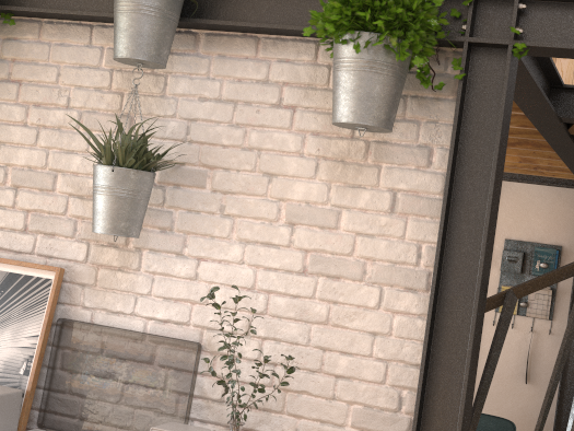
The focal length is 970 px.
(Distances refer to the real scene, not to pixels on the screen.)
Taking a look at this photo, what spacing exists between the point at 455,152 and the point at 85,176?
1.25 meters

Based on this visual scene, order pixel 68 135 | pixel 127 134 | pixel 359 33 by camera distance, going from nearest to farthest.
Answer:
pixel 359 33, pixel 127 134, pixel 68 135

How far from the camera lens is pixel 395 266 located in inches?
111

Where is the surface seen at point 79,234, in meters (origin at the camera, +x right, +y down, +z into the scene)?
(-0.68, 0.06, 3.23)

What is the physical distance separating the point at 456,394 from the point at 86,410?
120 centimetres

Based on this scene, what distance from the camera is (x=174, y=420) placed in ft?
9.92

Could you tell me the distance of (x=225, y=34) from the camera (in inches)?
121

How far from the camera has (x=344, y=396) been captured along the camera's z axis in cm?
286

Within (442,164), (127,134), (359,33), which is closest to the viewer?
(359,33)

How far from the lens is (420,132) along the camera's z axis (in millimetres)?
2826

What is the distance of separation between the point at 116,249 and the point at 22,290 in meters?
0.35

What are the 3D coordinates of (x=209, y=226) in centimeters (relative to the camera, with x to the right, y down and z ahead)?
(-24, 4, 305)

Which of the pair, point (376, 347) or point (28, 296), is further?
point (28, 296)

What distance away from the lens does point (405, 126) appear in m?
2.84

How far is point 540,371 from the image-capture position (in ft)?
23.7

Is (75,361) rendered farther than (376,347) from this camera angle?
Yes

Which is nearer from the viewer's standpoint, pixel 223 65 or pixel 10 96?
pixel 223 65

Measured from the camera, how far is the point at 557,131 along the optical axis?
13.9 ft

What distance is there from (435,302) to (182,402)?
0.87 meters

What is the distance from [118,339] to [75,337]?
0.15 metres

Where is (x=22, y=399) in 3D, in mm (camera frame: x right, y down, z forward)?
(-834, 583, 3134)

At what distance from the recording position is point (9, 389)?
3.05 metres

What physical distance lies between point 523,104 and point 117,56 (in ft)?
5.14
